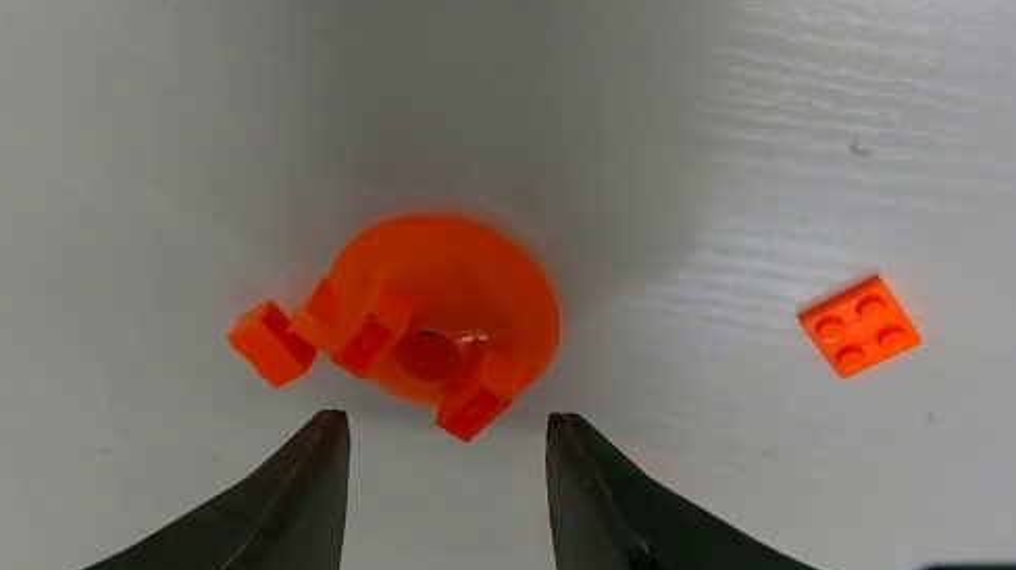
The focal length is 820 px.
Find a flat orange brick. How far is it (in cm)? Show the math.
Pixel: (862, 323)
Edge pixels: (816, 348), (902, 307)
Apparent size = sqrt((902 - 816)^2 + (348 - 307)^2) = 95 px
Physical size: about 1.6 cm
Depth = focal length * physical size / apparent size = 820 * 1.6 / 95 = 13.8 cm
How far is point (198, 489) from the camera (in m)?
0.210
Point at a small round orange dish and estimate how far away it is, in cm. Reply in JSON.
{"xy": [456, 288], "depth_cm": 15.1}
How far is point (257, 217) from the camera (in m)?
0.161
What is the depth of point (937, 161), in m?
0.133
